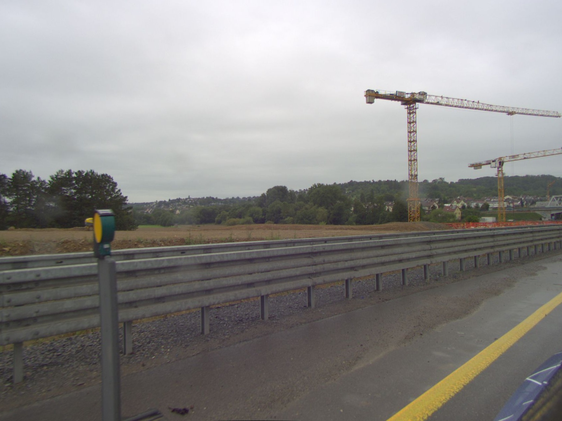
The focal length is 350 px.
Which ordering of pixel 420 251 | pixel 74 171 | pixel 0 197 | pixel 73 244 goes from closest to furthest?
pixel 420 251
pixel 73 244
pixel 0 197
pixel 74 171

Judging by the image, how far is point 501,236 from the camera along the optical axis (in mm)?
11246

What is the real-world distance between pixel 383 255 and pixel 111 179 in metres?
79.7

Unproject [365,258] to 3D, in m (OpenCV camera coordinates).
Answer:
(1.53, 0.85, 6.50)

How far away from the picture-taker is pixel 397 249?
7262 mm

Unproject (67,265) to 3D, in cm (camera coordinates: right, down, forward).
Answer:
(-596, 147, 937)

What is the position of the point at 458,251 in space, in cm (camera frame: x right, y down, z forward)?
(456, 101, 934)

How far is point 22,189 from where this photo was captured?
68.3m

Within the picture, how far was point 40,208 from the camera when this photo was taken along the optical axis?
67.7 metres

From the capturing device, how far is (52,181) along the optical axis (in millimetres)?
71980

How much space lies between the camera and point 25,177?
224ft

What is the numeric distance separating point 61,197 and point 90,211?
6360mm

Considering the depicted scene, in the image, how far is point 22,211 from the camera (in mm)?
66676

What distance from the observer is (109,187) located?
74.4 metres

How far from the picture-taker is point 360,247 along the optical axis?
21.5 ft

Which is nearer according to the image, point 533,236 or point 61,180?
point 533,236

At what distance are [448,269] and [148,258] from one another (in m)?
8.64

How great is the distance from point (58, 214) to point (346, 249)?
3046 inches

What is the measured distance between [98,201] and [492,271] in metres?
76.1

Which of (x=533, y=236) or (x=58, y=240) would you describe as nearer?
(x=58, y=240)

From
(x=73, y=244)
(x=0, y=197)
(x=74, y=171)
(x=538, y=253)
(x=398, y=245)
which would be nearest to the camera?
(x=398, y=245)

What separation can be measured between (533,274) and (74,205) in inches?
3239

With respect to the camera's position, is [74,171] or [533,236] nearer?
[533,236]
